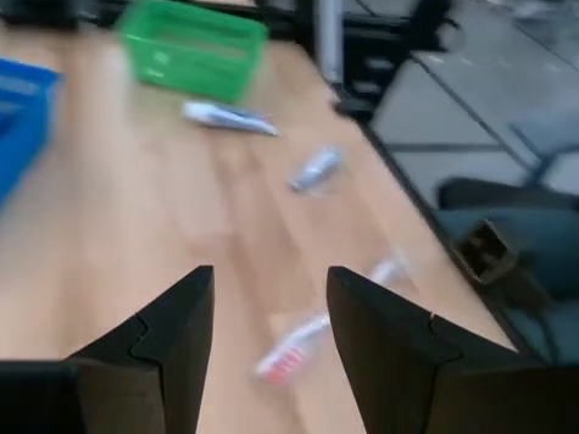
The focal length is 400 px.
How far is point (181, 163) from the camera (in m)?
0.371
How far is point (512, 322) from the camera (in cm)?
32.1
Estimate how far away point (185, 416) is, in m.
0.076
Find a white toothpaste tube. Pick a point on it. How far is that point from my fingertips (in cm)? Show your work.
Where the fingertips would meet: at (274, 287), depth ≈ 11.0 cm
White toothpaste tube: at (213, 115), depth ≈ 41.1 cm
Ahead = object depth − fingertip depth = 41.1 − 11.0 = 30.1 cm
Right of the fingertips ≈ -3.5 cm
Down from the fingertips ≈ -12.6 cm
Straight-line distance = √(ahead² + right² + down²) = √(30.1² + (-3.5)² + (-12.6)²) = 32.8 cm
